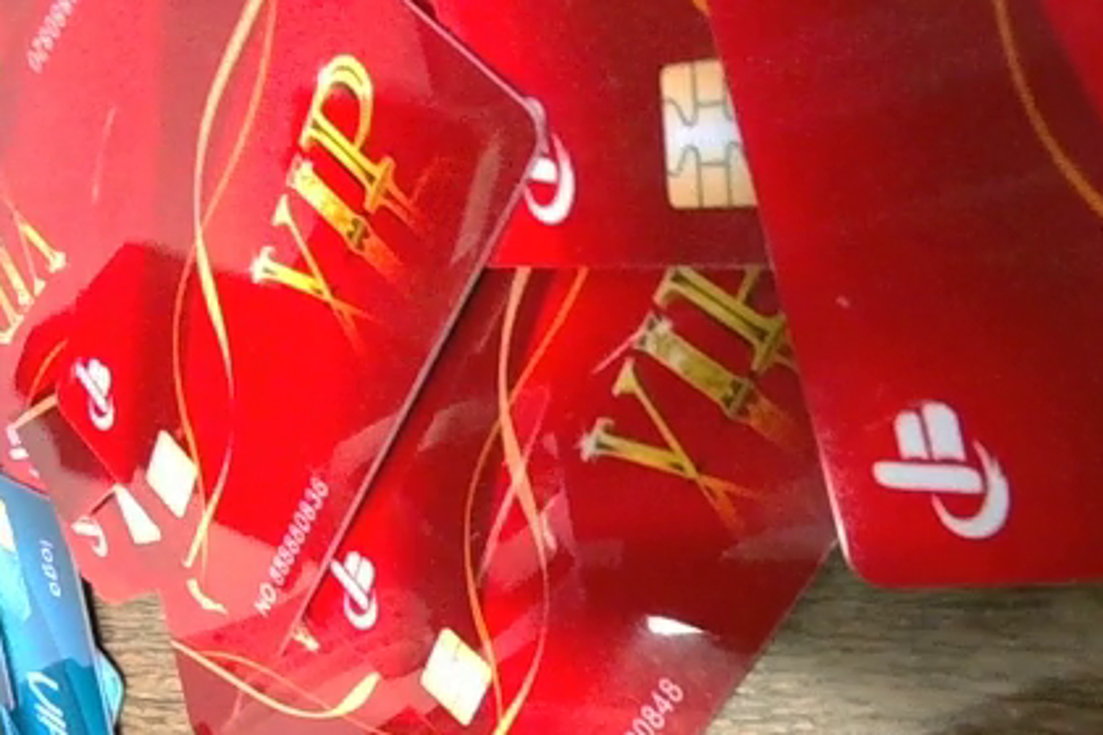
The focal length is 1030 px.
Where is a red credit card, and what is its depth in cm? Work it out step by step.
Position in the image: (589, 528)
Edges: (415, 409), (771, 632)
Size in pixels = √((771 - 415)² + (632 - 409)²) = 420 px
Physical size ≈ 4.4 cm
Depth = focal length · physical size / size in pixels = 1030 · 4.4 / 420 = 10.8 cm
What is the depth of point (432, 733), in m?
0.131
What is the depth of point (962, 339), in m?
0.072
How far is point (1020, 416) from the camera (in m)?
0.072
